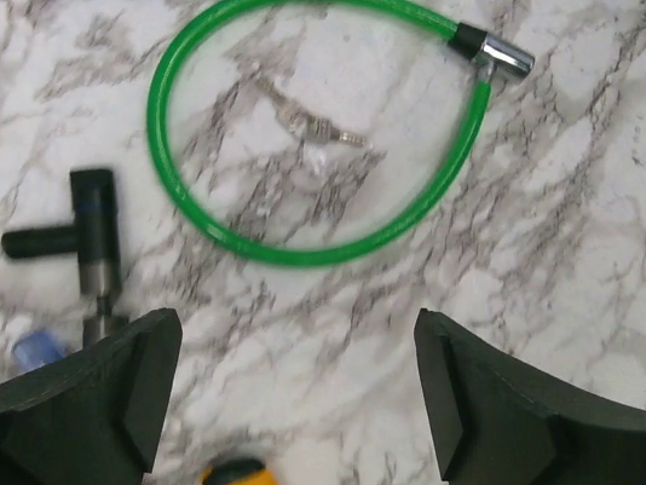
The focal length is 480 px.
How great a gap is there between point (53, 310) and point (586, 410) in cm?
29.8

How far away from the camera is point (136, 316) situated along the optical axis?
295 millimetres

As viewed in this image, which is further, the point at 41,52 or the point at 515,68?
the point at 515,68

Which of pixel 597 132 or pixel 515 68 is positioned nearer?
pixel 515 68

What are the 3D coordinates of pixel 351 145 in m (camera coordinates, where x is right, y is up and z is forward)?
(0.019, 0.065, 0.324)

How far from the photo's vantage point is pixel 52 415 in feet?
0.245

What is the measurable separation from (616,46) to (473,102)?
137 millimetres

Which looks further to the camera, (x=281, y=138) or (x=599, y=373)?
(x=599, y=373)

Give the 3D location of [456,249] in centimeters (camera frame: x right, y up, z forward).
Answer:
(9.4, -0.5, 33.6)

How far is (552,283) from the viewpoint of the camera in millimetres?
349

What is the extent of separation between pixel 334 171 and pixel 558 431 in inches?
10.69

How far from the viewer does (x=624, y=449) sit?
0.047 metres

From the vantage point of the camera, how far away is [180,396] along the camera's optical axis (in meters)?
0.298

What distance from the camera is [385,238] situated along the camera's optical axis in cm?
31.3

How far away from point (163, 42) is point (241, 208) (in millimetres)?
116

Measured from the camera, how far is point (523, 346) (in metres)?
0.343

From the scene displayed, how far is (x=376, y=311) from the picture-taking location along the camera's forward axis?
12.74 inches
